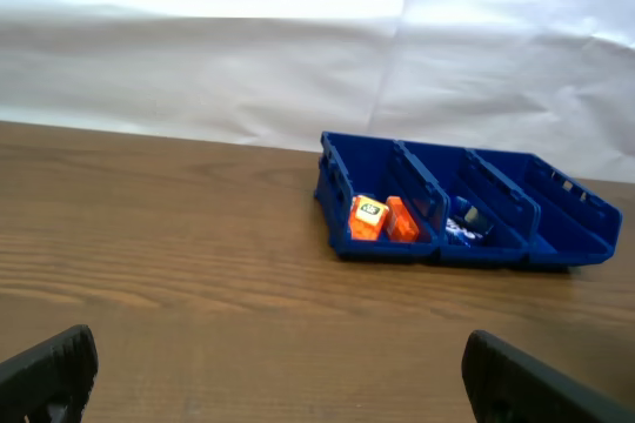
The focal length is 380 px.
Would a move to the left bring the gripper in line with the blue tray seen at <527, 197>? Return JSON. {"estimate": false}
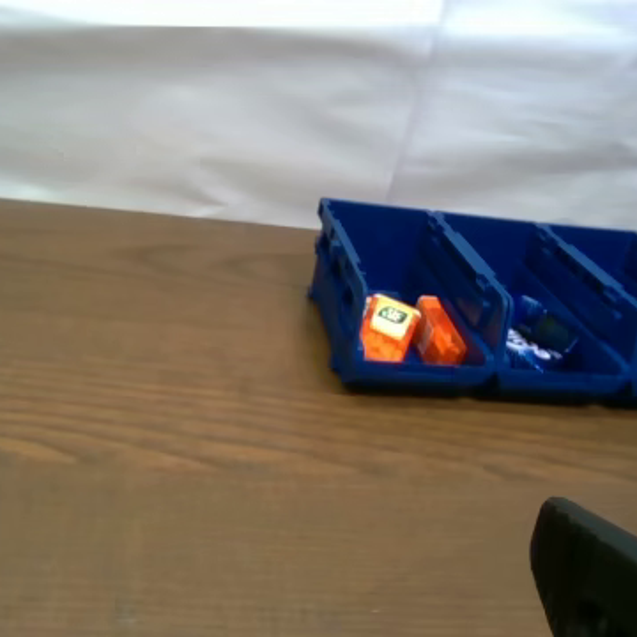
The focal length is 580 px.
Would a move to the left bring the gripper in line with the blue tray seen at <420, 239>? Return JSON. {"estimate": false}
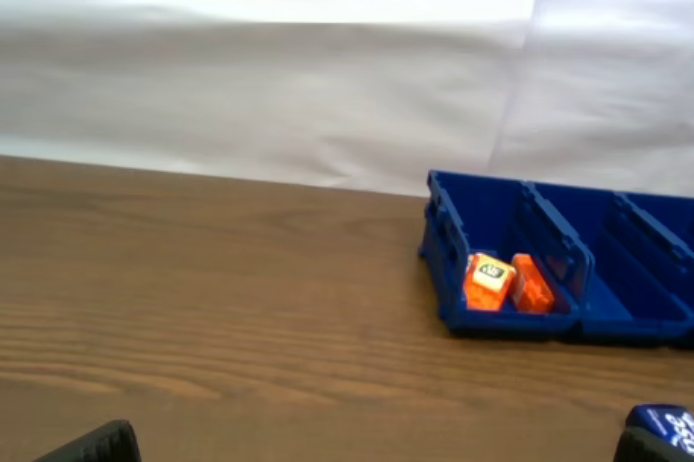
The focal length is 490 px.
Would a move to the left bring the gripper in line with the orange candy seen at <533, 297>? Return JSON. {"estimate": false}
